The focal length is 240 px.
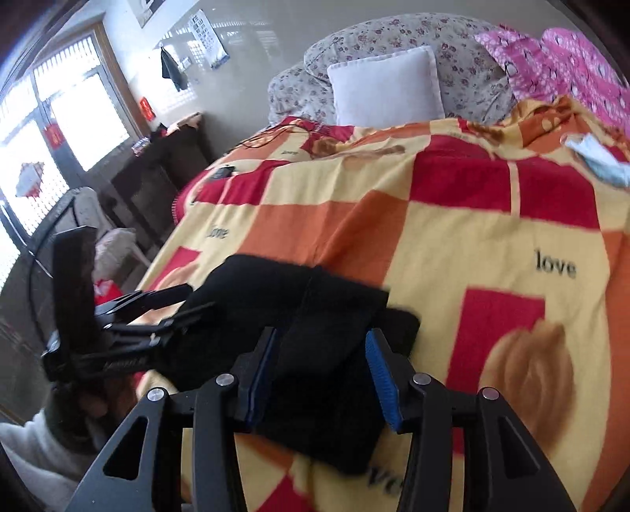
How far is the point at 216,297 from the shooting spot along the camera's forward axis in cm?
19.6

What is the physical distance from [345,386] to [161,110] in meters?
2.61

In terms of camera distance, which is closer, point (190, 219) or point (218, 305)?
point (218, 305)

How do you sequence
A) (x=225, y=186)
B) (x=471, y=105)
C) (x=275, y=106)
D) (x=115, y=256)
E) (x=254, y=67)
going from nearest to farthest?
(x=225, y=186)
(x=471, y=105)
(x=275, y=106)
(x=254, y=67)
(x=115, y=256)

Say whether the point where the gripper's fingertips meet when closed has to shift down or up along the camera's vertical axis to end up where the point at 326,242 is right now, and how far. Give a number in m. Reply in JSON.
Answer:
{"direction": "up", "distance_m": 0.068}

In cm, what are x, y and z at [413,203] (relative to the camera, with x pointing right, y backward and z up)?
(11.0, -25.9, 7.8)

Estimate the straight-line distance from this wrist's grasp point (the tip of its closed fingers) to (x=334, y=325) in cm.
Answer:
3.8

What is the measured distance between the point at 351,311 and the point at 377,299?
0.02m

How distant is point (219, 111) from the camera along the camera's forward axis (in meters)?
1.40

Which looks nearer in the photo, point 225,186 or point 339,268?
point 339,268

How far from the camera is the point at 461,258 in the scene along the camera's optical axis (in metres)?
0.20

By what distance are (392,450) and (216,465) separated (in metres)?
0.14

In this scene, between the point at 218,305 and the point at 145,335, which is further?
the point at 218,305

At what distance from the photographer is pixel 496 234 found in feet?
0.65

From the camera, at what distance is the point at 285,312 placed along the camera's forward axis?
0.18m

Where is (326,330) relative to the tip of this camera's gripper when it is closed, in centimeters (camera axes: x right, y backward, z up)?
(0.4, -3.4, -0.5)

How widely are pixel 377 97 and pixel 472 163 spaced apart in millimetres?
566

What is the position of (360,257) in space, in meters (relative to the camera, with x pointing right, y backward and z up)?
(0.042, -0.246, 0.013)

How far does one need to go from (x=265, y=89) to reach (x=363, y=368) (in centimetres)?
158.7

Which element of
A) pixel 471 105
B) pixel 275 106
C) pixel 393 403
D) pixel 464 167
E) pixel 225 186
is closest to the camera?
pixel 393 403

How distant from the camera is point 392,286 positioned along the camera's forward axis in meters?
0.22

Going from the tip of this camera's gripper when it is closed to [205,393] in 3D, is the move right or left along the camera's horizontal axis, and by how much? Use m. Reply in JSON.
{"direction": "left", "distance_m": 0.038}

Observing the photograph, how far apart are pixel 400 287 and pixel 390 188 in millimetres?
121

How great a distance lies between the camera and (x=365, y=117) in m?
0.65

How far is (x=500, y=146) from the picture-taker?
1.275ft

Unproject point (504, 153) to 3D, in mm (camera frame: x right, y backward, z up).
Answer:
(406, -369, 257)

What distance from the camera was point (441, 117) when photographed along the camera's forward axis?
1.842 feet
